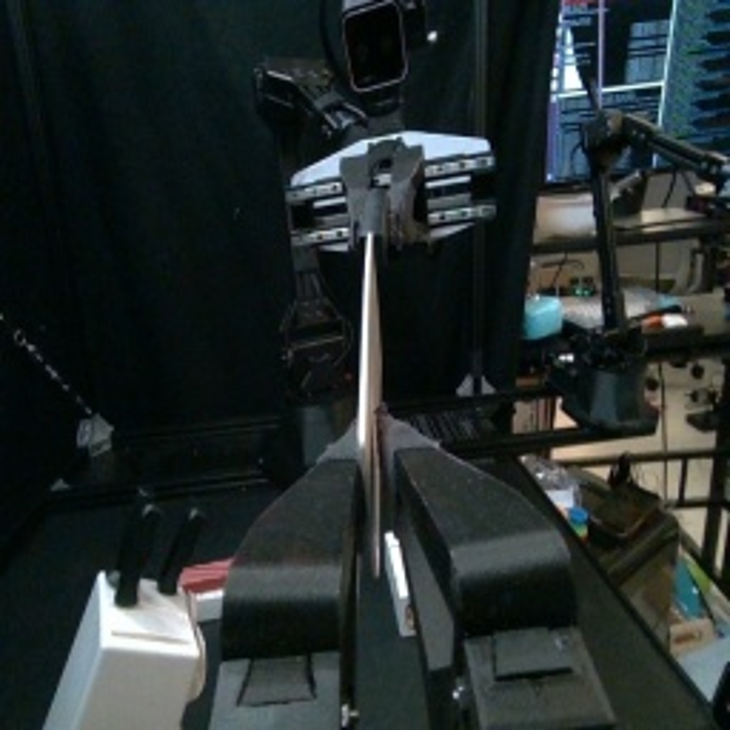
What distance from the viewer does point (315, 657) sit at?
70 millimetres

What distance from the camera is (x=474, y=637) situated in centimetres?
7.0

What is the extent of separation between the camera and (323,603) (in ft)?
0.230

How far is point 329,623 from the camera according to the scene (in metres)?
0.070

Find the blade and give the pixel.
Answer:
(374, 372)

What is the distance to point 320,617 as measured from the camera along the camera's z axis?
0.070 meters
